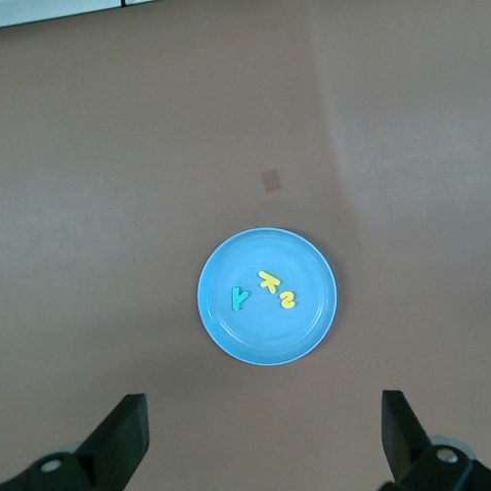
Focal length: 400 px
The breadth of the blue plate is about 199 millimetres.
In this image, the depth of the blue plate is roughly 577 millimetres.
